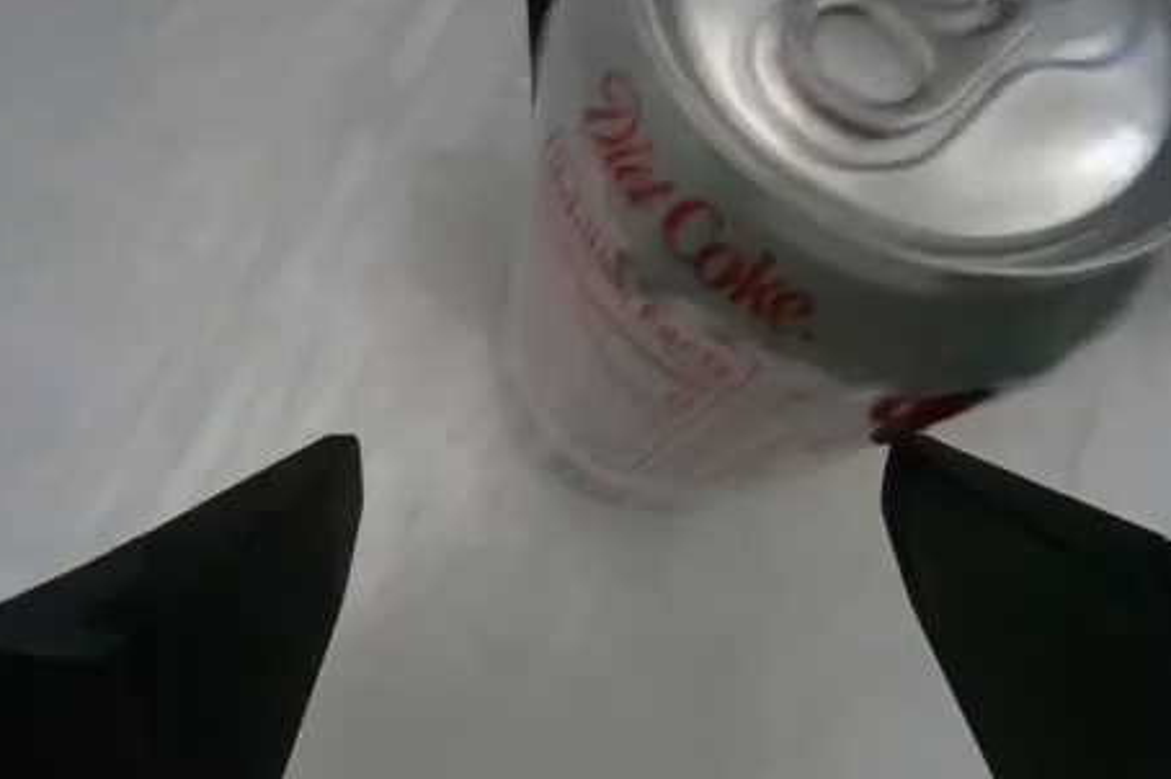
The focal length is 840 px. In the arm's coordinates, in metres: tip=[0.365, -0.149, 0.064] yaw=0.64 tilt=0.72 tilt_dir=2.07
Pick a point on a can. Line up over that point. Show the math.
Can: pixel (867, 158)
Spot straight below the gripper: (546, 531)
Offset right in the image ≈ 0.013 m
Offset up in the image ≈ 0.018 m
Image right, in the arm's axes = (cos(yaw), sin(yaw)) = (cos(0.64), sin(0.64)) = (0.802, 0.597)
Image up, in the arm's axes = (-sin(yaw), cos(yaw)) = (-0.597, 0.802)
Move = offset right · image right + offset up · image up = 0.013 · (0.802, 0.597) + 0.018 · (-0.597, 0.802) = (0.000, 0.022) m
Goal = tip + move = (0.365, -0.149) + (0.000, 0.022) = (0.365, -0.127) m
Length of the move = √(0.000² + 0.022²) = 0.022 m
Already lined up (within 0.02 m)? 0.022 ≥ 0.02, so no
